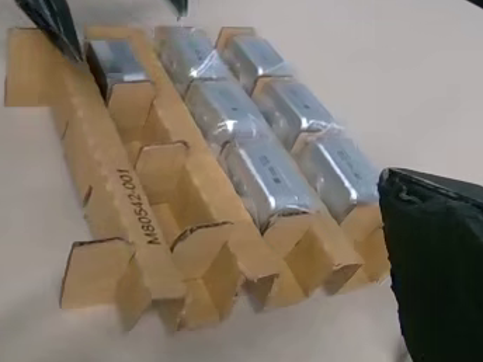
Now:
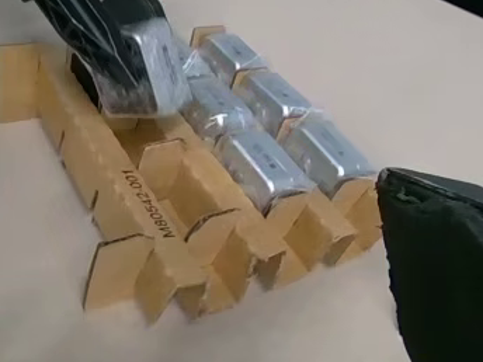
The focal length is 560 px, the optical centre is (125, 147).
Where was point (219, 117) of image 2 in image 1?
[229, 123]
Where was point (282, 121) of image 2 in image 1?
[299, 134]
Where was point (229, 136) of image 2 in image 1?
[236, 144]
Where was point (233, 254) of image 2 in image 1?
[224, 270]
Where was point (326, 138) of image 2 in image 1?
[343, 157]
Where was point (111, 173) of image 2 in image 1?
[105, 170]
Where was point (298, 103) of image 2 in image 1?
[319, 116]
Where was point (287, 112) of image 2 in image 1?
[305, 125]
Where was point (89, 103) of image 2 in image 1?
[97, 94]
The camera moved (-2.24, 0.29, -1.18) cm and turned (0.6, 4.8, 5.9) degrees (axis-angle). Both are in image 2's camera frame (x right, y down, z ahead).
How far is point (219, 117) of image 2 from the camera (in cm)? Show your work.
In image 1: (229, 123)
Lens distortion: small
With the camera's turn undone = (229, 123) rotated by (-0.6, -4.8, -5.9) degrees = (178, 121)
Shift in x = 178 - 219 = -41 px
Pixels from centre = 178 - 125 = 53 px
Depth = (focal length × move right - pixels from centre × move ahead) / shift = (560 × (-2.24) - 53 × (-1.18)) / (-41) = (-1254.4 - (-62.54)) / (-41) = -1191.86 / (-41) = 29.1 cm
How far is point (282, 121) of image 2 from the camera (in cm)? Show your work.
In image 1: (299, 134)
Lens distortion: small
With the camera's turn undone = (299, 134) rotated by (-0.6, -4.8, -5.9) degrees = (247, 125)
Shift in x = 247 - 282 = -35 px
Pixels from centre = 247 - 125 = 122 px
Depth = (focal length × move right - pixels from centre × move ahead) / shift = (560 × (-2.24) - 122 × (-1.18)) / (-35) = (-1254.4 - (-143.96)) / (-35) = -1110.44 / (-35) = 31.7 cm
